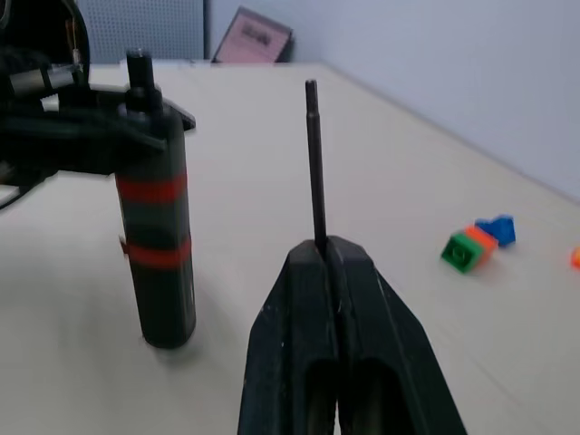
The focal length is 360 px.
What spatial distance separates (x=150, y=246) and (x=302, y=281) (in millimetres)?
148

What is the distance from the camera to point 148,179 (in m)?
0.173

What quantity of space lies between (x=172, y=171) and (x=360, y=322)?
0.460 feet

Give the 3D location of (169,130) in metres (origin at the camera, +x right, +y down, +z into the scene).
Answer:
(-0.054, -0.041, 0.168)

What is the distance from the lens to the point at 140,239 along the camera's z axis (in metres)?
0.194

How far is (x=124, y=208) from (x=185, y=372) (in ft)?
0.400

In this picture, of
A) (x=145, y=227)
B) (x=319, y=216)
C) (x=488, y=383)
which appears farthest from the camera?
(x=488, y=383)

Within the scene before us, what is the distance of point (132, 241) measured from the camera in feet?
0.644

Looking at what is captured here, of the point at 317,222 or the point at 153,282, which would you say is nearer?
the point at 317,222

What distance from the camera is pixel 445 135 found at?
0.646 meters

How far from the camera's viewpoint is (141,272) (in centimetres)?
20.8

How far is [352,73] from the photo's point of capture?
844mm

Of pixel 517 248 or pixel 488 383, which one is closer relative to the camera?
pixel 488 383

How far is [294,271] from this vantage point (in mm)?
74

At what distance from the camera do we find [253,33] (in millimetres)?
1026

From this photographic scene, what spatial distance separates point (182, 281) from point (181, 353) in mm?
62

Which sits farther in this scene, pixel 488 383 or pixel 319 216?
pixel 488 383

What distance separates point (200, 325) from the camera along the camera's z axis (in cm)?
26.7

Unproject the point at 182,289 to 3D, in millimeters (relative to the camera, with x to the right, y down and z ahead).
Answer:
(-64, 45, 224)

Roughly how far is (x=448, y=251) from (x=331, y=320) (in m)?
0.344

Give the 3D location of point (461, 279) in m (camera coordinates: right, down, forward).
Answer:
(0.171, 0.060, 0.345)

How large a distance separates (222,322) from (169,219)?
0.113m

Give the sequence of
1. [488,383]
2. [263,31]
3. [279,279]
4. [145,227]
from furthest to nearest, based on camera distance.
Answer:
[263,31] > [488,383] > [145,227] > [279,279]
